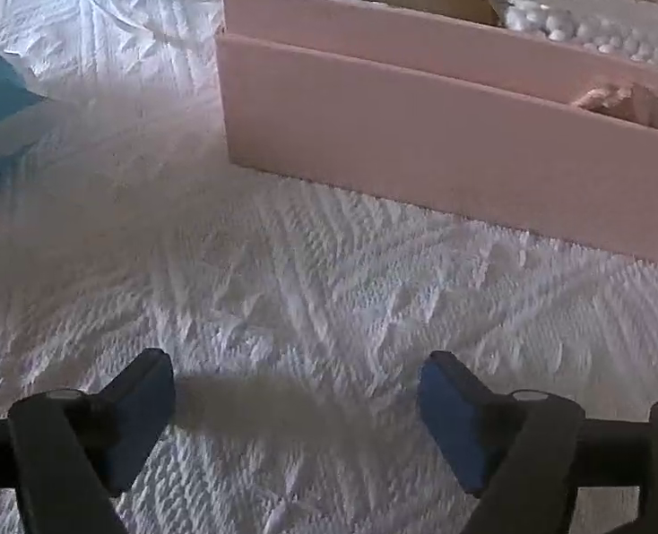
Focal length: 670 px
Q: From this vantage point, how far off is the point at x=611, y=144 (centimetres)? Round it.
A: 16
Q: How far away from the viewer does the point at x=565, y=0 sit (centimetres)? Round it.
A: 15
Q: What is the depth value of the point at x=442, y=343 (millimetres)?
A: 177
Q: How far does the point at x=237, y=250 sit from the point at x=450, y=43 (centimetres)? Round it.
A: 8
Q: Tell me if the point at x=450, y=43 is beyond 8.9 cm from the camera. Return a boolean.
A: True
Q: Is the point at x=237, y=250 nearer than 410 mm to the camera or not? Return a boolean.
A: True
